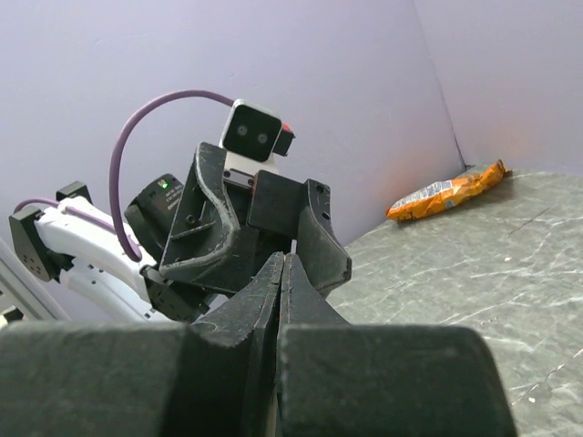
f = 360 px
Which of the spot at [21, 43] or the spot at [377, 94] is the shorter distance from the camera?
the spot at [21, 43]
What distance separates the spot at [133, 361] from the camera?
approximately 3.2cm
distance camera the spot at [326, 108]
approximately 80.8cm
need distance the spot at [326, 108] to the spot at [377, 94]
approximately 13.6cm
Could you work out the distance between the spot at [254, 97] and the spot at [21, 43]?
approximately 40.7cm
The spot at [172, 56] and the spot at [339, 228]: which of them is farther from the lens?
the spot at [339, 228]
Depth reading at the spot at [254, 97]?
approximately 74.9cm
